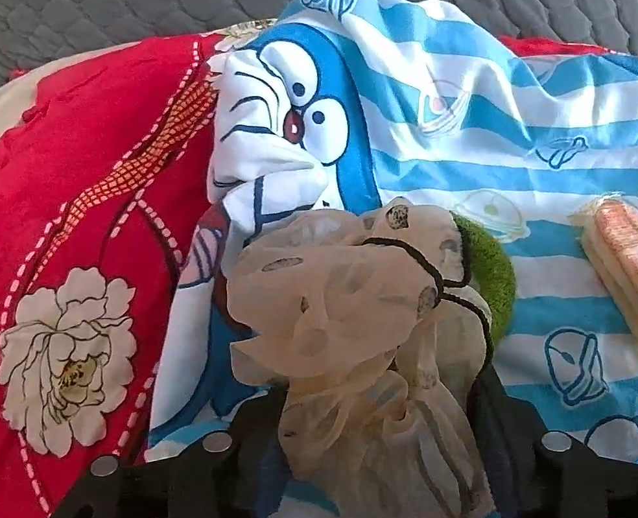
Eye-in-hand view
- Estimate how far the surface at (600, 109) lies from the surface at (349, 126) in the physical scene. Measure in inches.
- Measured in 3D, the distance from the surface at (349, 126) to the surface at (600, 109) is 5.6 in.
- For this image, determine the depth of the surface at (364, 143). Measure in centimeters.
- Looking through the camera, the surface at (364, 143) is about 20.7 cm away.
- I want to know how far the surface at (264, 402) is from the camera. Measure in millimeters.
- Seen from the camera, the surface at (264, 402) lies at a depth of 96 mm.
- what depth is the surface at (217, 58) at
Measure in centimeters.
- The z-distance from the camera to the surface at (217, 58) is 29.6 cm.
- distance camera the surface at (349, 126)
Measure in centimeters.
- From the lens, the surface at (349, 126) is about 19.8 cm away.
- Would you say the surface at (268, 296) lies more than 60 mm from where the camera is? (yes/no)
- Yes
